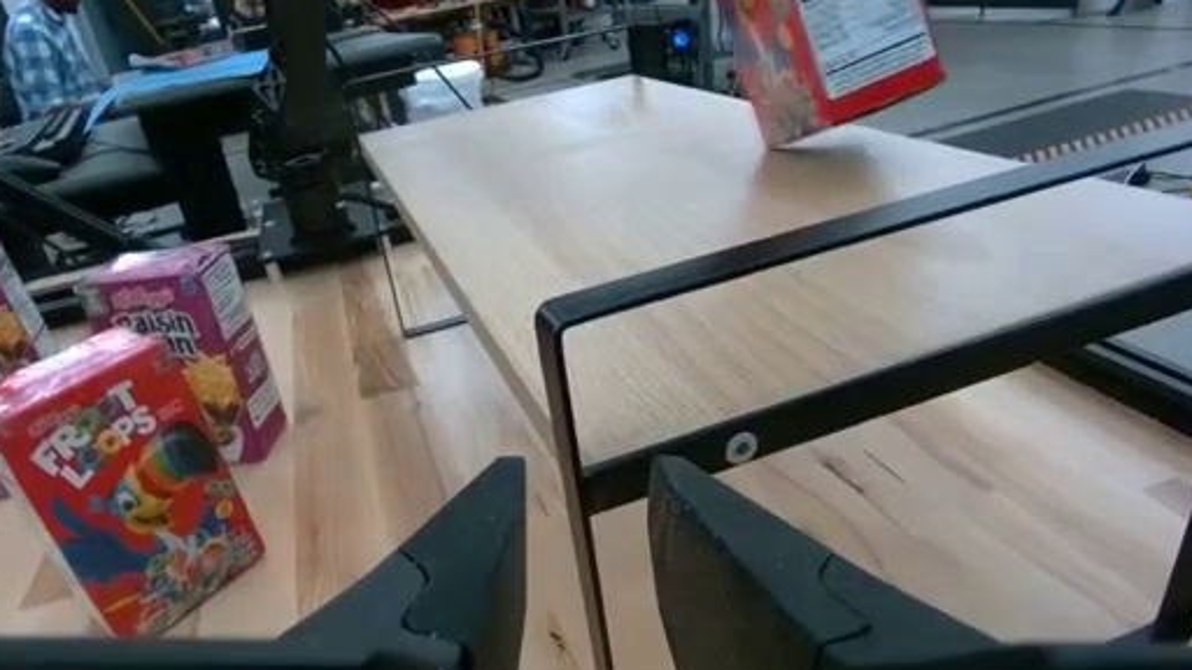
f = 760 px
Longest side of the red cereal box at (87, 426) — how long? In mm, please. Number only.
127

